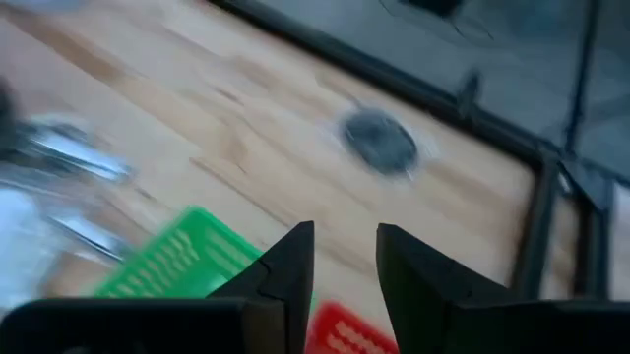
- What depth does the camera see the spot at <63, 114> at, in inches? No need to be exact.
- Close to 13 inches.
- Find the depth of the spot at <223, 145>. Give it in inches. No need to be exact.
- Approximately 14 inches.
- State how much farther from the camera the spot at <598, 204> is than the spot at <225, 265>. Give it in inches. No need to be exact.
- by 4 inches
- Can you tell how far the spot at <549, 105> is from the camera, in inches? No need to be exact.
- About 78 inches from the camera.
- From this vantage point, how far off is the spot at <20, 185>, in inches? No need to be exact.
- It's 11 inches away.
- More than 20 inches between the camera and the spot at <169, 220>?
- No.
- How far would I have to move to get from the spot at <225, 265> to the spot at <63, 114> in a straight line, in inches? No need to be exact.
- They're about 10 inches apart.
